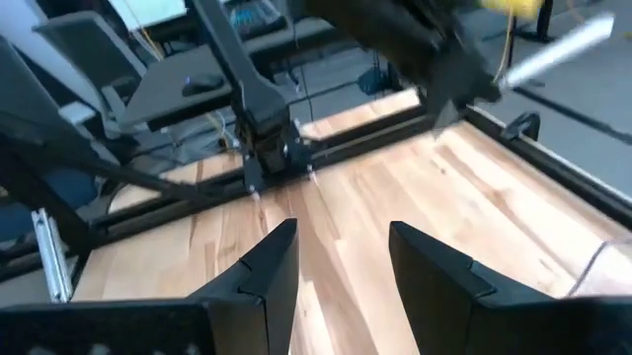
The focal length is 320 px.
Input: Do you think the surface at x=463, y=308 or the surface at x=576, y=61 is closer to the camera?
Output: the surface at x=463, y=308
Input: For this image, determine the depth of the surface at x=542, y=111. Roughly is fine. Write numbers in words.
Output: one hundred ninety-nine centimetres
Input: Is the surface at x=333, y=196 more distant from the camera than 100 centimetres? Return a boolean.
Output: false
